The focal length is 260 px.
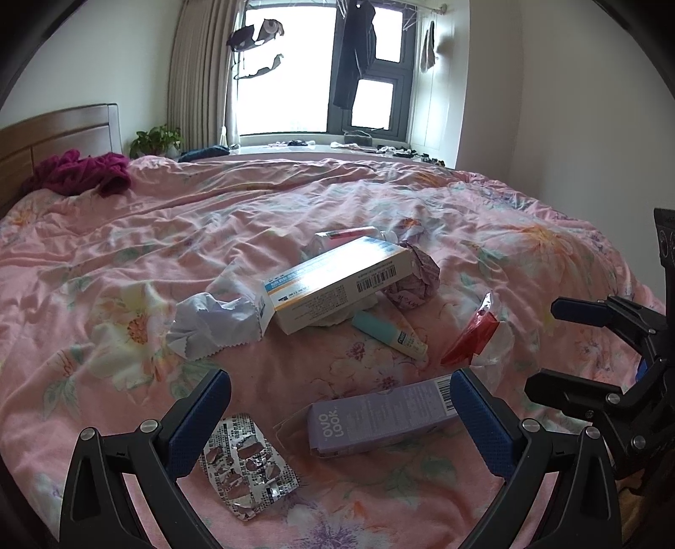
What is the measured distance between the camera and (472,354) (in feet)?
0.650

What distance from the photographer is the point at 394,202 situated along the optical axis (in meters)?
0.500

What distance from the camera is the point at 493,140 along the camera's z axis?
1295 mm

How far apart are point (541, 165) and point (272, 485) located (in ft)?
6.351

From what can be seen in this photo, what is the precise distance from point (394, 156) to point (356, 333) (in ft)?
5.407

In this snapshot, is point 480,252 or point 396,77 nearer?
point 480,252

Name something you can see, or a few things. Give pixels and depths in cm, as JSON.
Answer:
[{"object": "white-and-blue box", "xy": [333, 283], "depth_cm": 19.8}, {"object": "lilac box", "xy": [379, 417], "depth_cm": 16.6}]

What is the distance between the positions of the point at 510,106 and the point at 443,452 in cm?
202.6

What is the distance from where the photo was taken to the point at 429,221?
424 millimetres

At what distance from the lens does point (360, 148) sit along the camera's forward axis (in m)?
1.727

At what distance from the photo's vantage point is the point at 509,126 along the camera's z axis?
48.26 inches

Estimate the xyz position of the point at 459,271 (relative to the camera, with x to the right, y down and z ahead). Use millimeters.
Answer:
(148, -27, 295)

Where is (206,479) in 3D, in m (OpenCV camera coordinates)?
(-0.100, 0.139, 0.138)

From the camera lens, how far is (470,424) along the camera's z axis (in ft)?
0.274

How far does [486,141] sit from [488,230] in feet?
4.795

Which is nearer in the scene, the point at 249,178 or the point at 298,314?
the point at 298,314

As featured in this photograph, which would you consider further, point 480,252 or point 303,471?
point 480,252

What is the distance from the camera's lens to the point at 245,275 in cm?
28.8
